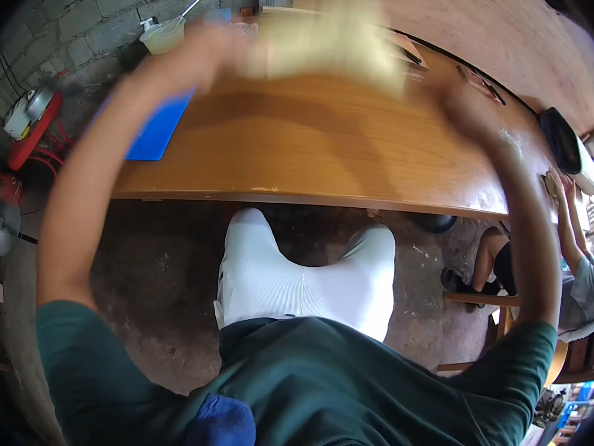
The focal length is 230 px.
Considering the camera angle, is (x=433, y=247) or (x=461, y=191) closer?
(x=461, y=191)

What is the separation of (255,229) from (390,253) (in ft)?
1.341

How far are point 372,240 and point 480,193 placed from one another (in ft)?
1.117

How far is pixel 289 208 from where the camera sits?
1157 mm

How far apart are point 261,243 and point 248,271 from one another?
0.329ft

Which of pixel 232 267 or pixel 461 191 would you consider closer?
pixel 461 191

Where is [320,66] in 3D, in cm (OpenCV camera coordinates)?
(3.5, -22.8, 27.7)

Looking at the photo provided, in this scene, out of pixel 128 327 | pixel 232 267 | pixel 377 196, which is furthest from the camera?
pixel 128 327

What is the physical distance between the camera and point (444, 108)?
0.248 m

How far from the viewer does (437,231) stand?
1238mm

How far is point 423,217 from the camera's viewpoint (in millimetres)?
1247

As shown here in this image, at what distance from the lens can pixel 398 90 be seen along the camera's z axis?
292 mm

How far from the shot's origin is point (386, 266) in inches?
23.85

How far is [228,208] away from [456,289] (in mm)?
1416

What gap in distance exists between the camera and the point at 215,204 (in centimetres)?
107.7

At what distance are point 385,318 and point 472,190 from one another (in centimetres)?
41.9

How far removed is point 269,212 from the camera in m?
1.131

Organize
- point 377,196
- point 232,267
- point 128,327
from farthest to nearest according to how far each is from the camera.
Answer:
point 128,327 → point 232,267 → point 377,196

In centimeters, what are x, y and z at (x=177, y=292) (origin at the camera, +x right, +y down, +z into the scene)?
(-63.0, 36.7, 104.8)

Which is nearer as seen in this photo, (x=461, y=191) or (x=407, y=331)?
(x=461, y=191)

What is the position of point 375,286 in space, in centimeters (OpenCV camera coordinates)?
(20.3, 16.3, 55.3)

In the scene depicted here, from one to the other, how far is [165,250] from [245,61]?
1138mm

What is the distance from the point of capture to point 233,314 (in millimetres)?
510
